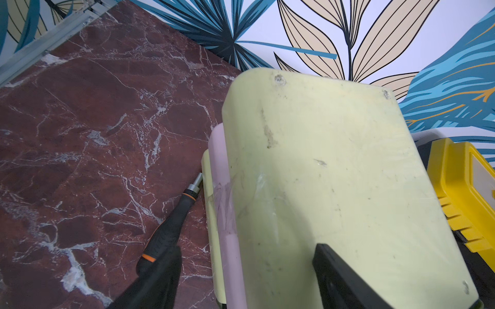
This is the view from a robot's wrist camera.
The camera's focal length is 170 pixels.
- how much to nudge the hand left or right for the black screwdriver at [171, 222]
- Lining my fingers up with the black screwdriver at [171, 222] takes a sideways move of 11 cm left.
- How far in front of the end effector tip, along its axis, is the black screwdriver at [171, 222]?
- Moving straight along its axis, the tool tip reaches the level of the black screwdriver at [171, 222] after 12 cm.
